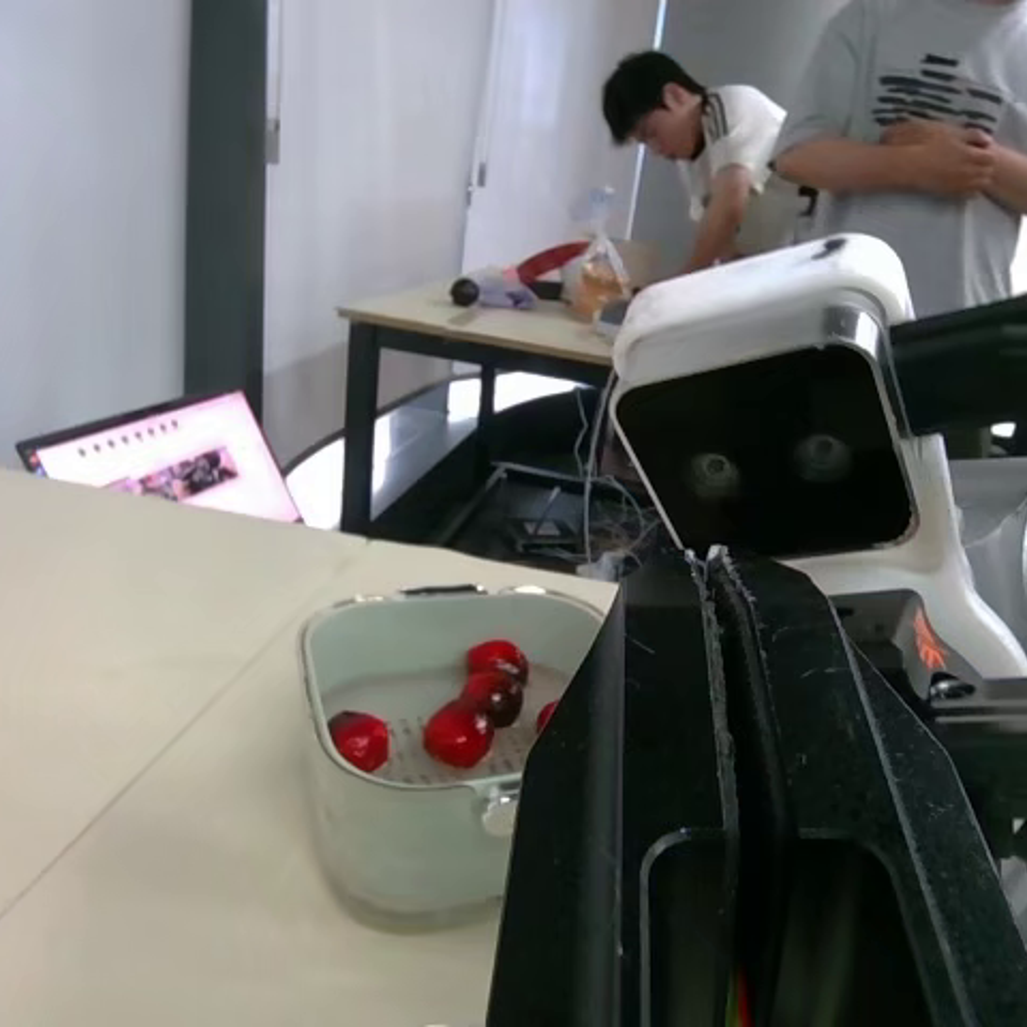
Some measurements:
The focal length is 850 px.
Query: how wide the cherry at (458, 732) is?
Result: 1.2 in
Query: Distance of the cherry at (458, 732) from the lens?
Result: 14.6 in
